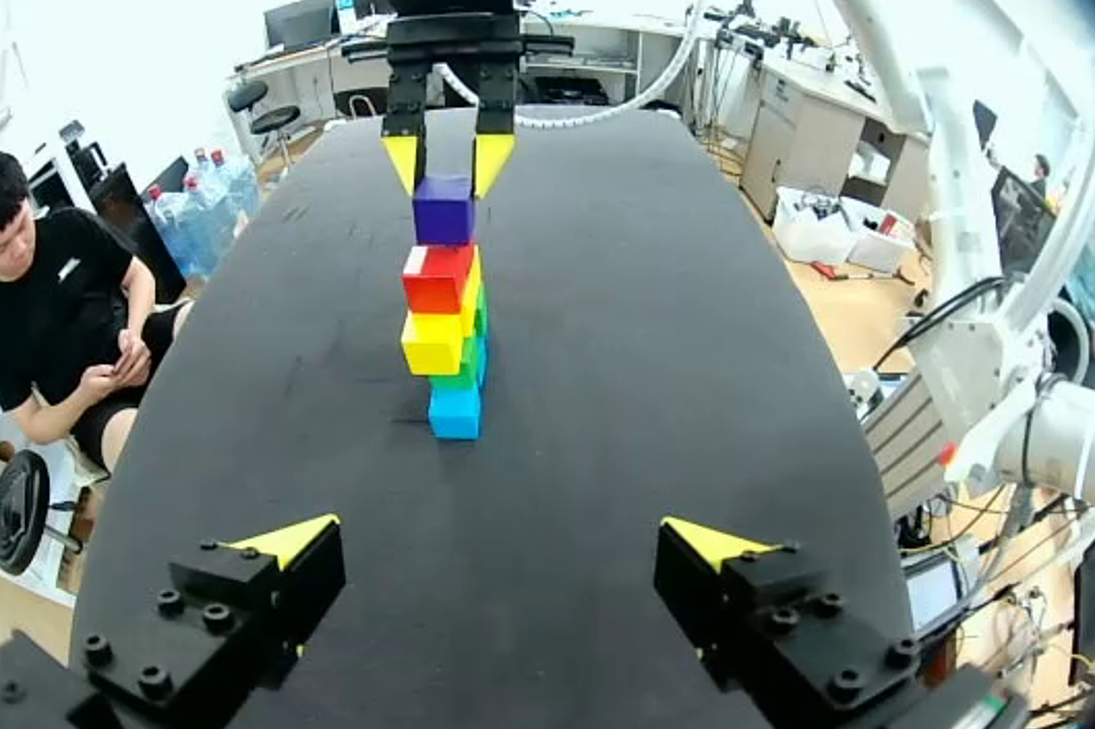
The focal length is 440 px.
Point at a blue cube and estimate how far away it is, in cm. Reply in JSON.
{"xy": [458, 406], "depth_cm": 28.5}
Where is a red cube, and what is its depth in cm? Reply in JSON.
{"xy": [433, 274], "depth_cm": 23.9}
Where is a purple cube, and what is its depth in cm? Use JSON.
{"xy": [444, 199], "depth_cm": 22.0}
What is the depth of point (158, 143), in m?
1.640
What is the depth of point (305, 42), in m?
2.166
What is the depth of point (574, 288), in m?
0.396
